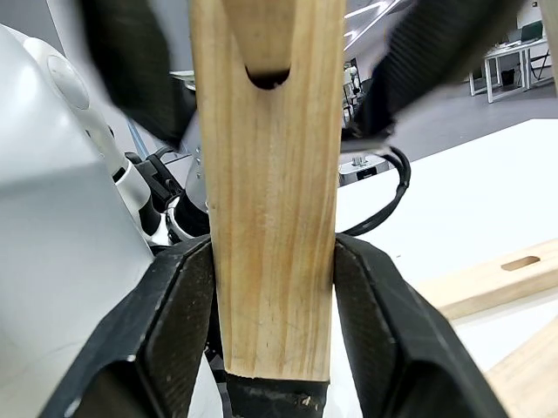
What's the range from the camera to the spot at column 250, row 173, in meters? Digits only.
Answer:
0.08
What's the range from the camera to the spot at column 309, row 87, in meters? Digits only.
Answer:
0.07
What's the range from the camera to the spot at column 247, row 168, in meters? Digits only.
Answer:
0.08
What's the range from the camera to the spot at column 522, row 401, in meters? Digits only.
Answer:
0.14
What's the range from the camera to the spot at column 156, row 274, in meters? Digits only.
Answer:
0.07
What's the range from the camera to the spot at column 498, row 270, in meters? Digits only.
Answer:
0.23
